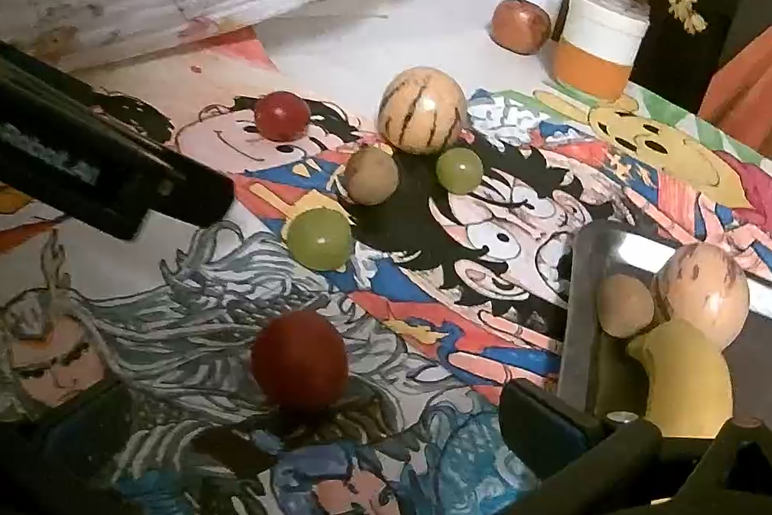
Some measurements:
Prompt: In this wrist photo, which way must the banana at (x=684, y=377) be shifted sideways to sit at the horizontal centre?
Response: Left.

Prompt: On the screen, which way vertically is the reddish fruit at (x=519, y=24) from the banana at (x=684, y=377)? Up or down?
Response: Up.

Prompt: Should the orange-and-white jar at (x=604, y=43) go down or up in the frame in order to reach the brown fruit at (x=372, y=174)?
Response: Down.

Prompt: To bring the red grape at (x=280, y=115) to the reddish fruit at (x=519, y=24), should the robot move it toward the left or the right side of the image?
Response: Right.

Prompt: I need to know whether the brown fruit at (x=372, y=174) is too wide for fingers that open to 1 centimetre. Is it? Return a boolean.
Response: True

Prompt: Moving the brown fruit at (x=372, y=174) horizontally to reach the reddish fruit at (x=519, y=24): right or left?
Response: Right.

